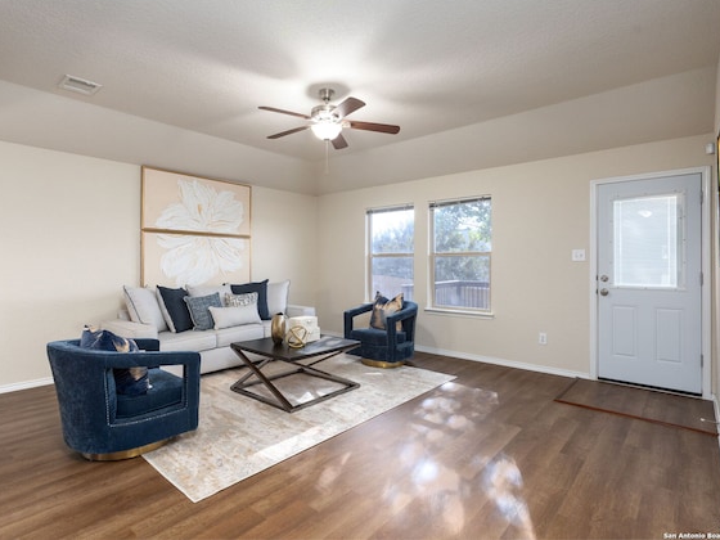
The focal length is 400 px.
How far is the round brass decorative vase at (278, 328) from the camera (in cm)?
393.3
